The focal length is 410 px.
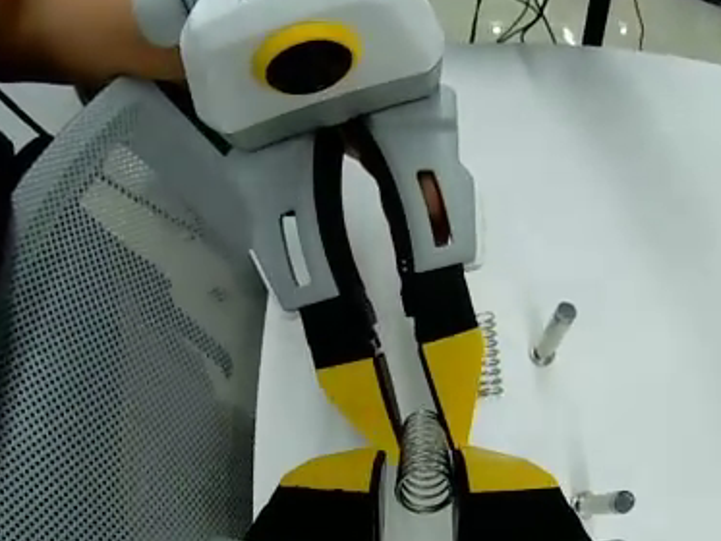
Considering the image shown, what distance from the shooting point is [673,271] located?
0.245 metres

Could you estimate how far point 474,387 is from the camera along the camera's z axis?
0.131 m

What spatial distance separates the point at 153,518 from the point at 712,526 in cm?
33.8

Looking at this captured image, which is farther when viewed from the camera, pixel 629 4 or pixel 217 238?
pixel 629 4

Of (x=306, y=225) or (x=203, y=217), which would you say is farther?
(x=203, y=217)

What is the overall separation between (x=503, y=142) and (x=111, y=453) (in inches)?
15.24

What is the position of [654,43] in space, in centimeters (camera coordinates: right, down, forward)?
(182.4, -148.1, 181.9)

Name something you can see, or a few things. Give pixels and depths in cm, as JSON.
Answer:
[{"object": "spring", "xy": [424, 482], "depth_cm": 10.7}]

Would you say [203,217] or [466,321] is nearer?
[466,321]

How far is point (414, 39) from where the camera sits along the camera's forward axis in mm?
94

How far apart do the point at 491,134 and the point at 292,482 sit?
1.156ft

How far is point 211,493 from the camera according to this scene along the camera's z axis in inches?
9.20

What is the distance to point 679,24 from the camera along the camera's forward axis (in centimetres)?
203.3

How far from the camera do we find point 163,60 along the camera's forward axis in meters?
0.215

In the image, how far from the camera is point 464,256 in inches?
5.21

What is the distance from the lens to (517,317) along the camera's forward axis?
252mm

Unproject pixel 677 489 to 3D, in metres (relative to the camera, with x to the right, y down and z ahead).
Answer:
(0.185, 0.133, 0.164)

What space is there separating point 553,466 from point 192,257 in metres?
0.278
